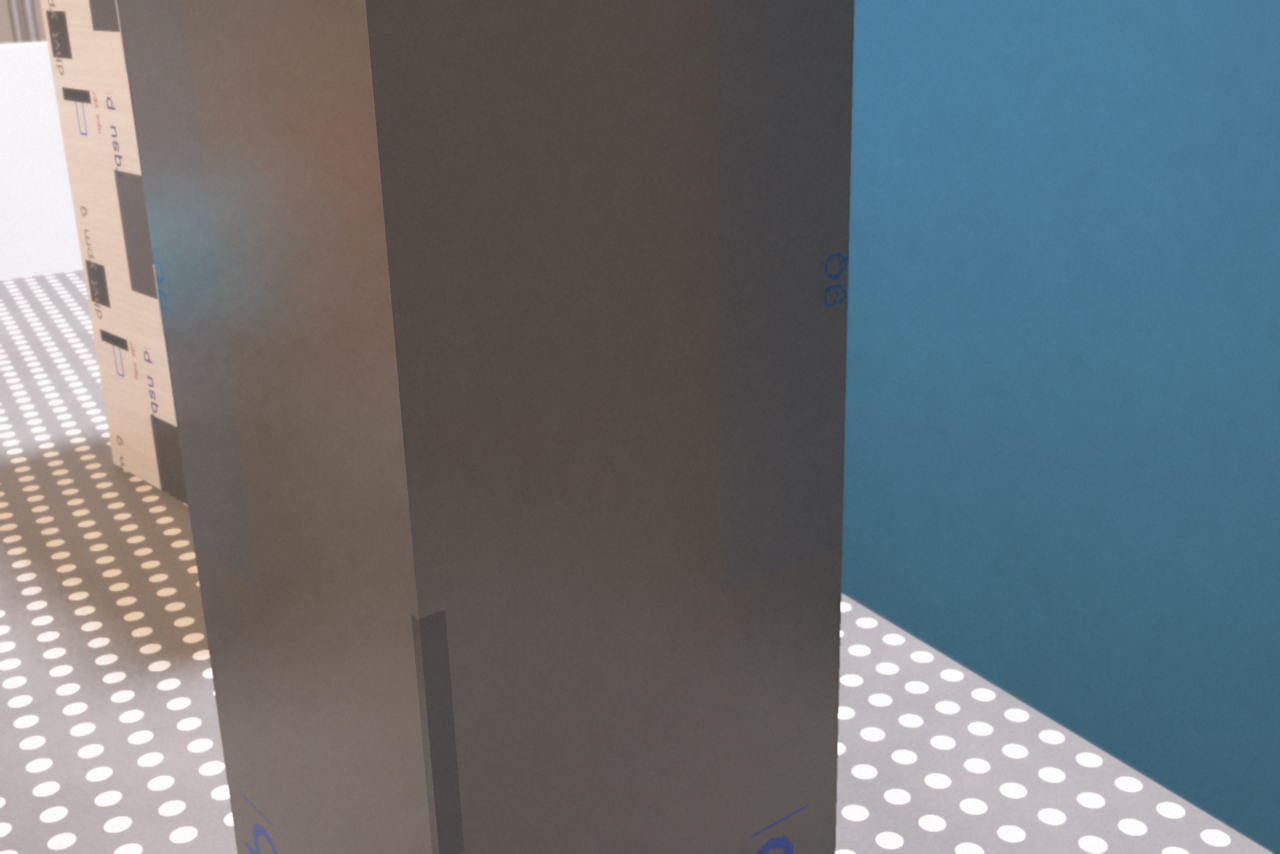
[request] Can you tell if the spot at pixel (18, 196) is closer to the camera than the spot at pixel (886, 131)? (yes/no)
[reply] no
[request] From the spot at pixel (195, 124), how far is the spot at pixel (792, 429)? No need to be exact.
[reply] approx. 9 cm
[request] For this image, determine the depth of the spot at pixel (338, 625). No need to be exact.
[reply] approx. 18 cm
[request] What's nearer the camera in this picture, the spot at pixel (195, 124) or the spot at pixel (50, 790)?
[reply] the spot at pixel (195, 124)
[request] What's the range from the camera to the spot at pixel (235, 245)? No need to be exact.
[reply] approx. 18 cm
[request] the spot at pixel (792, 429) further than 28 cm from cam
(yes/no)
[reply] no
